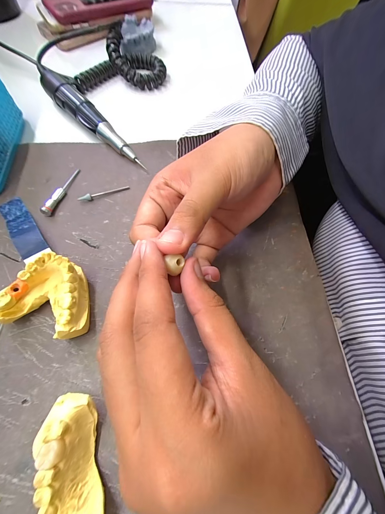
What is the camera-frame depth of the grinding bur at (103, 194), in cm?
22.3
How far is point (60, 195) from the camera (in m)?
0.22
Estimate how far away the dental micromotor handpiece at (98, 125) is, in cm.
25.5
